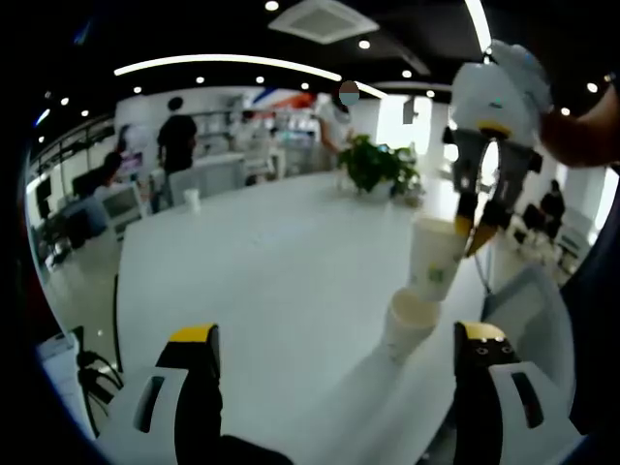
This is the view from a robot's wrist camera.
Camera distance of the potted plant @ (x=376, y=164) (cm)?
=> That's 79.3 centimetres.
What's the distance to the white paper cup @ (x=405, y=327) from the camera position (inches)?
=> The depth is 8.7 inches.
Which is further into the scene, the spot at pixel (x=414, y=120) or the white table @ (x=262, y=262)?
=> The spot at pixel (x=414, y=120) is the farther one.
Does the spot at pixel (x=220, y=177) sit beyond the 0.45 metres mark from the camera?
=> yes
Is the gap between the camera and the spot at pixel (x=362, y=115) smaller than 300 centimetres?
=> no
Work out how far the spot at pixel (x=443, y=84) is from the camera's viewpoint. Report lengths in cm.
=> About 303.4 centimetres.
